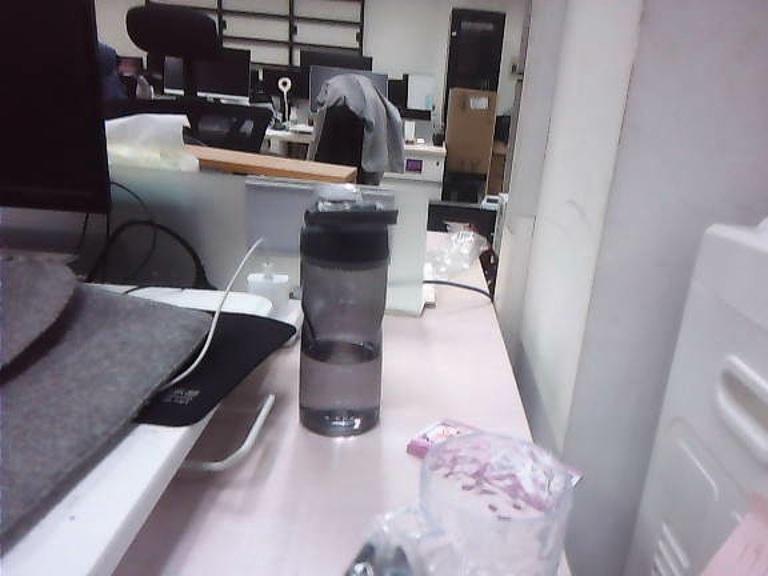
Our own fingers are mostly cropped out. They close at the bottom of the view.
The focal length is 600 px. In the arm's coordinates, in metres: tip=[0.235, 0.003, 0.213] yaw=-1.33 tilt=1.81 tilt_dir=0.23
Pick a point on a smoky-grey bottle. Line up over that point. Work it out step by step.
Smoky-grey bottle: at (343, 320)
Spot straight below the gripper: below the image
Error right in the image ≈ -0.067 m
Error up in the image ≈ 0.388 m
Image right, in the arm's axes = (cos(yaw), sin(yaw)) = (cos(-1.33), sin(-1.33)) = (0.238, -0.971)
Image up, in the arm's axes = (-sin(yaw), cos(yaw)) = (0.971, 0.238)
Move = error right * image right + error up * image up = -0.067 * (0.238, -0.971) + 0.388 * (0.971, 0.238) = (0.361, 0.157) m
New position = tip + move = (0.235, 0.003) + (0.361, 0.157) = (0.596, 0.160) m
Distance to move = sqrt(0.361^2 + 0.157^2) = 0.394 m
Lined up to begin with (within 0.02 m)? 0.394 >= 0.02, so no
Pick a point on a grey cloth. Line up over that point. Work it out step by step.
Grey cloth: at (80, 374)
Spot straight below the gripper: below the image
Error right in the image ≈ -0.232 m
Error up in the image ≈ 0.305 m
Image right, in the arm's axes = (cos(yaw), sin(yaw)) = (cos(-1.33), sin(-1.33)) = (0.238, -0.971)
Image up, in the arm's axes = (-sin(yaw), cos(yaw)) = (0.971, 0.238)
Move = error right * image right + error up * image up = -0.232 * (0.238, -0.971) + 0.305 * (0.971, 0.238) = (0.241, 0.298) m
New position = tip + move = (0.235, 0.003) + (0.241, 0.298) = (0.476, 0.301) m
Distance to move = sqrt(0.241^2 + 0.298^2) = 0.383 m
Lined up to begin with (within 0.02 m)? 0.383 >= 0.02, so no
